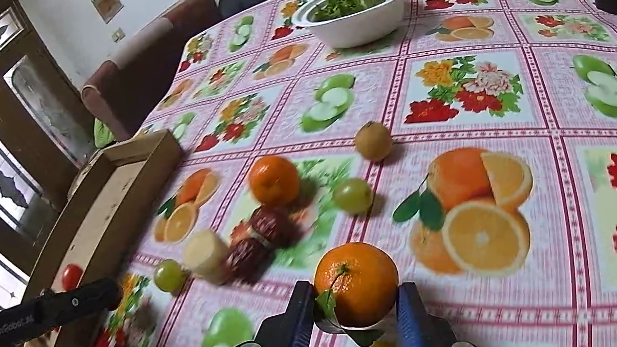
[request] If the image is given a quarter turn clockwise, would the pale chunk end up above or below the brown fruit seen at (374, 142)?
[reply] above
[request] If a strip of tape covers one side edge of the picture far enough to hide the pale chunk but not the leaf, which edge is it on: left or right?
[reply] left
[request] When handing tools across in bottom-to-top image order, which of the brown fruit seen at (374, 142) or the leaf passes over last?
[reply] the brown fruit
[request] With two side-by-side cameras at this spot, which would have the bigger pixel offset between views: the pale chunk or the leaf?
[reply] the leaf
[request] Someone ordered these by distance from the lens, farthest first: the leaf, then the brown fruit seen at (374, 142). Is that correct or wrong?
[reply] wrong
